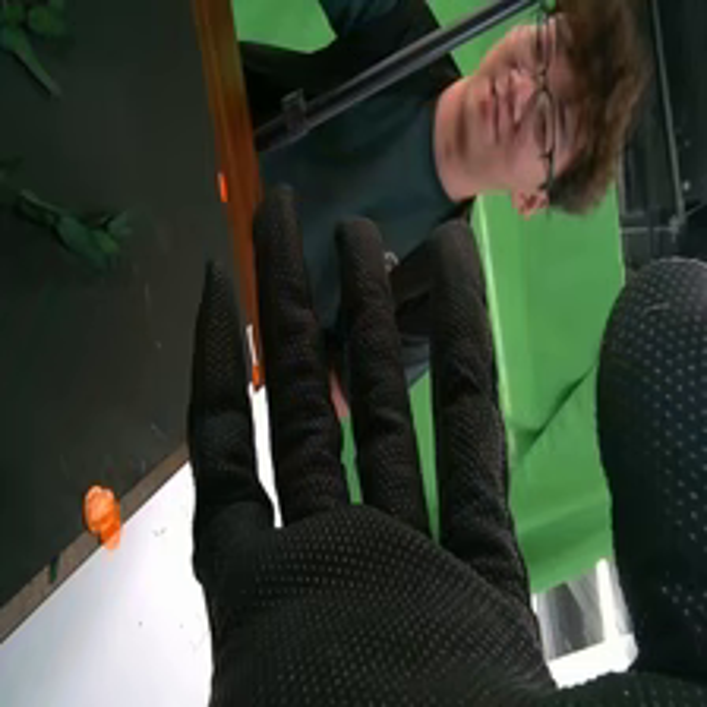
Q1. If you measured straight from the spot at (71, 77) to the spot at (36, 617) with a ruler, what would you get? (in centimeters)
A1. Best guess: 15.6 centimeters.

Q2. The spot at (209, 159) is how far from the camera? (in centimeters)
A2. It's about 34.2 centimeters away.

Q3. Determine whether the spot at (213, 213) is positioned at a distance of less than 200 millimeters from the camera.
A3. no

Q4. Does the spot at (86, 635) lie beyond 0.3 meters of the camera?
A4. no

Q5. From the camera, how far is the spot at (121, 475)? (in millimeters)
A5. It's 189 millimeters away.

